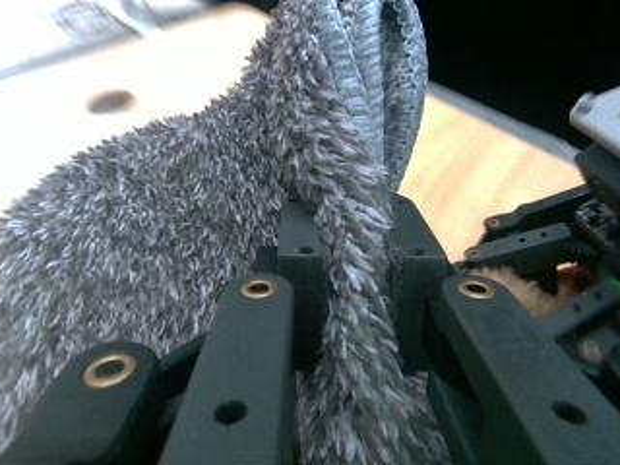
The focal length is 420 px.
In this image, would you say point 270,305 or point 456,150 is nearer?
point 270,305

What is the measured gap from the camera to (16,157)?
0.340m

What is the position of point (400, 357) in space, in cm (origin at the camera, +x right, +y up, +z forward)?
(1.8, -2.5, 8.5)

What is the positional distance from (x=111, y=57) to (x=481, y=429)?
1.642ft

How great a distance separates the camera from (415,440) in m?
0.079

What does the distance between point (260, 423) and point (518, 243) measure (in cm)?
21.0

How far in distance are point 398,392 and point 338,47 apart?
82mm

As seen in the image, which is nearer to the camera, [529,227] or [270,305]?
[270,305]

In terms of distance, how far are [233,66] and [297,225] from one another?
404 millimetres

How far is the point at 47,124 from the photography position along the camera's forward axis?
0.368 m

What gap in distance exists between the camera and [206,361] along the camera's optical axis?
0.060m

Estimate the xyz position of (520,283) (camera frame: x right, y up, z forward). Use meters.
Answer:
(0.116, -0.028, 0.230)

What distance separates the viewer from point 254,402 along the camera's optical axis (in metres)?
0.053

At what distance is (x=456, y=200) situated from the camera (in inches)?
13.14

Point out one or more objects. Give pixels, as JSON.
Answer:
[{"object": "grey fuzzy cloth", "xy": [198, 241]}]

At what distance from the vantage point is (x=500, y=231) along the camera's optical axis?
241mm

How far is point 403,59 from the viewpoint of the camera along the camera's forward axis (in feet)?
0.404

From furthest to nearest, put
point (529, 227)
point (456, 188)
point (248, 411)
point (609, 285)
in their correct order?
point (456, 188) > point (529, 227) > point (609, 285) > point (248, 411)
